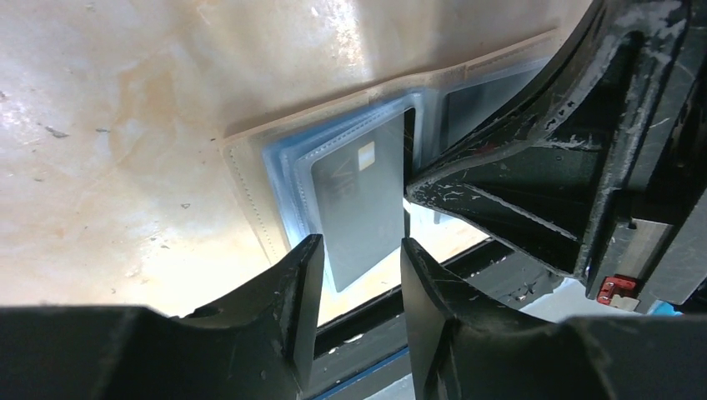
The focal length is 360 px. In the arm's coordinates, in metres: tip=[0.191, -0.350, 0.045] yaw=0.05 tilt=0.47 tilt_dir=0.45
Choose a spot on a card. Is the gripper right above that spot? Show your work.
Card: pixel (358, 209)
Where the gripper would land: (339, 216)
Error right in the image ≈ 0.010 m
Error up in the image ≈ 0.000 m
Image right, in the arm's axes = (cos(yaw), sin(yaw)) = (cos(0.05), sin(0.05)) = (0.999, 0.050)
Image up, in the arm's axes = (-sin(yaw), cos(yaw)) = (-0.050, 0.999)
Move = error right × image right + error up × image up = 0.010 × (0.999, 0.050) + 0.000 × (-0.050, 0.999) = (0.010, 0.001) m
Target = tip + move = (0.191, -0.350) + (0.010, 0.001) = (0.201, -0.349) m
Distance to move = √(0.010² + 0.001²) = 0.010 m
Lined up (within 0.02 m)? 0.010 < 0.02, so yes
